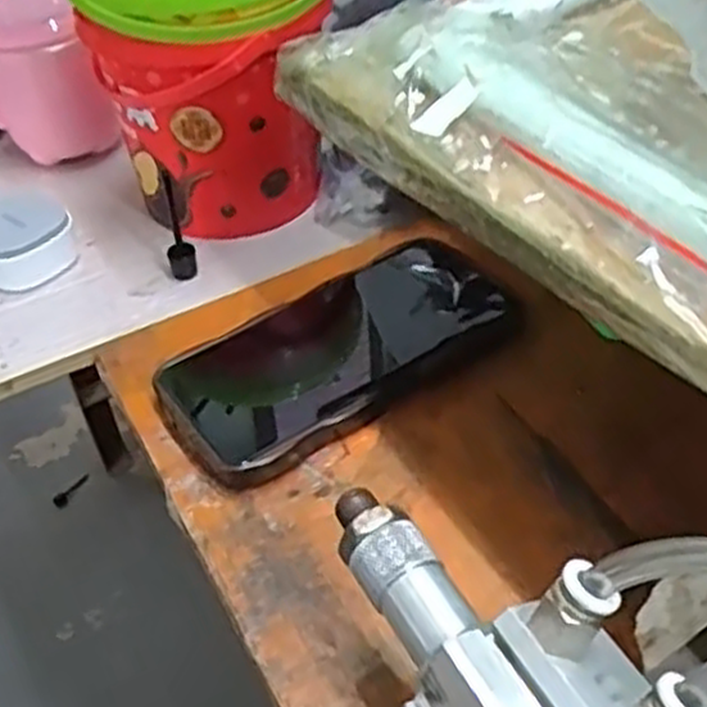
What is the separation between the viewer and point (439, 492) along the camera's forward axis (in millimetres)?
368

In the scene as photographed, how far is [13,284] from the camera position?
1.557ft

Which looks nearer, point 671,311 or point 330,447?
point 671,311

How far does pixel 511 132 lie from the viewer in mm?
292

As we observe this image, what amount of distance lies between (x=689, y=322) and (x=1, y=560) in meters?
1.17

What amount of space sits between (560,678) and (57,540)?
1.11 m

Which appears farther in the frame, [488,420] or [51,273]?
[51,273]

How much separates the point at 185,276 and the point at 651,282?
292 millimetres

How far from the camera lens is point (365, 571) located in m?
0.27

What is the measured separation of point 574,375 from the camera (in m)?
0.40

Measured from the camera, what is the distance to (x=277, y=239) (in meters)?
0.50

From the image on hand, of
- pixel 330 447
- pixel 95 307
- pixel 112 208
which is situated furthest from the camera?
pixel 112 208

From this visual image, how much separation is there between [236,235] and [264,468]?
178mm

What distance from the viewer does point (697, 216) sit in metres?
0.24

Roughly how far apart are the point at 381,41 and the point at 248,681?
949 mm

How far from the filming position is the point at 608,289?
25.2 centimetres

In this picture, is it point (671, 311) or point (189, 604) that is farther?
point (189, 604)

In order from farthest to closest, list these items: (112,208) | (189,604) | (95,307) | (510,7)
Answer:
1. (189,604)
2. (112,208)
3. (95,307)
4. (510,7)

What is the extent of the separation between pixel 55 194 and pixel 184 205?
0.10 metres

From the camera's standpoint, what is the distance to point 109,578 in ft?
3.78

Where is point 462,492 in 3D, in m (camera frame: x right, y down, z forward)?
(0.044, 0.055, 0.367)

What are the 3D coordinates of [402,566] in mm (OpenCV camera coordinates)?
(14, 61, 260)

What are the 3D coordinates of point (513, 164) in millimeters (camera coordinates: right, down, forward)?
(51, -60, 288)
